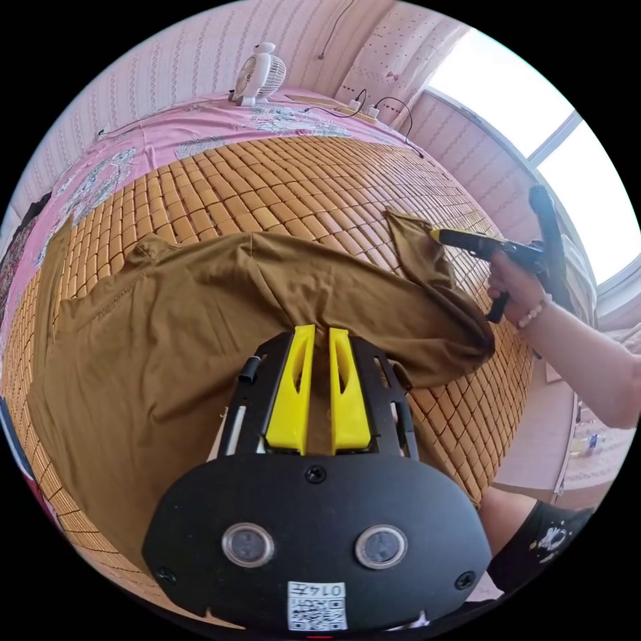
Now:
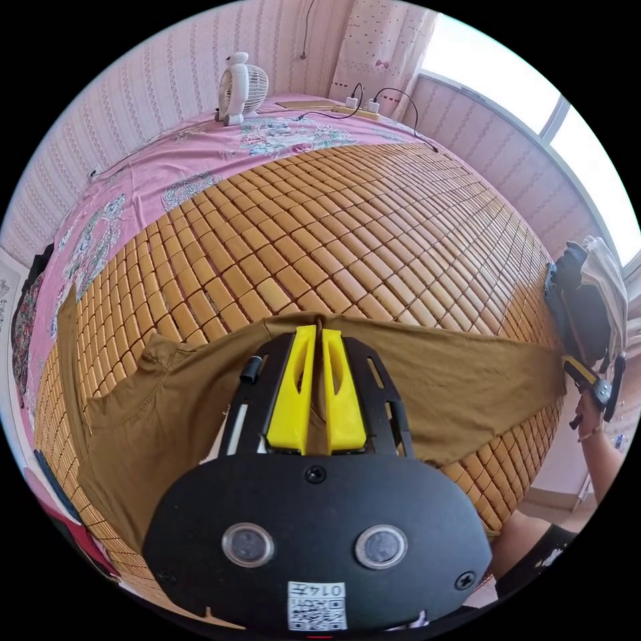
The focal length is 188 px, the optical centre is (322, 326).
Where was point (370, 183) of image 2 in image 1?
[357, 166]
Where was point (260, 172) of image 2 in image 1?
[265, 143]
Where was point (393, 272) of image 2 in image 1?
[367, 223]
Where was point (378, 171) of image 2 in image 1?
[366, 160]
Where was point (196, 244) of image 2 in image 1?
[204, 180]
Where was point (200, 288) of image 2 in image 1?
[203, 208]
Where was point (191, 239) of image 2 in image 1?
[200, 177]
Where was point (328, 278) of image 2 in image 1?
[313, 215]
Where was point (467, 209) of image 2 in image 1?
[439, 202]
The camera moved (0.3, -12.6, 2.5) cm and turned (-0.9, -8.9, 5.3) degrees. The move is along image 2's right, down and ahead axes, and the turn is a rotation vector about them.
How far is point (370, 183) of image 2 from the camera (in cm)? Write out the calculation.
Same point in image 1: (357, 166)
Lens distortion: too large to triangulate
Estimated depth ≈ 35.0 cm
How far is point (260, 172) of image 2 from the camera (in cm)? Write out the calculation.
Same point in image 1: (265, 143)
Lens distortion: too large to triangulate
Estimated depth ≈ 33.0 cm
